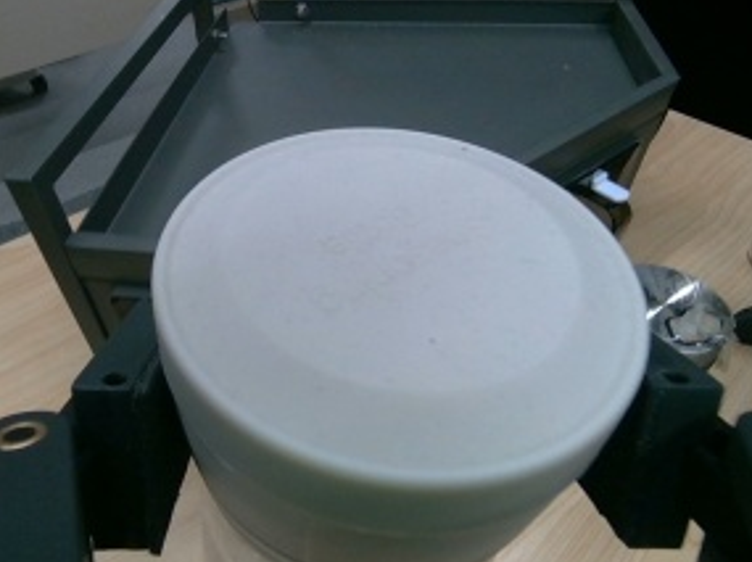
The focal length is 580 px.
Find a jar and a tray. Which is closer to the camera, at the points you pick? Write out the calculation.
Jar: at (397, 325), depth ≈ 6.5 cm
Tray: at (431, 83), depth ≈ 36.7 cm
Compare the depths: 6.5 < 36.7
Closer: jar
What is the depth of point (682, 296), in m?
0.256
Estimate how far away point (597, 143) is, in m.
0.312
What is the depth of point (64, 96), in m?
1.807
